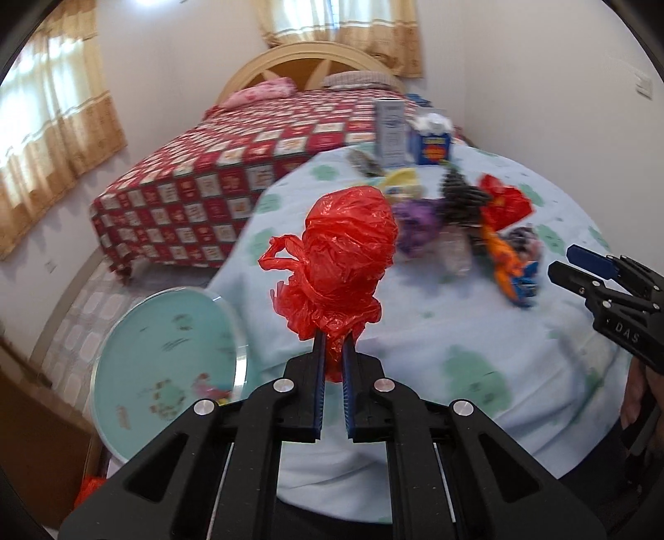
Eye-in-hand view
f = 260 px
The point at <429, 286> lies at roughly 23.4 centimetres from the camera.
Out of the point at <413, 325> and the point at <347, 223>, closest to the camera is the point at <347, 223>.
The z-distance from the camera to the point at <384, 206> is 10.5 centimetres.
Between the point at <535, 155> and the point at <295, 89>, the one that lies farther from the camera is the point at <295, 89>.
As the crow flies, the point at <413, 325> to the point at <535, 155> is 168.7 centimetres.
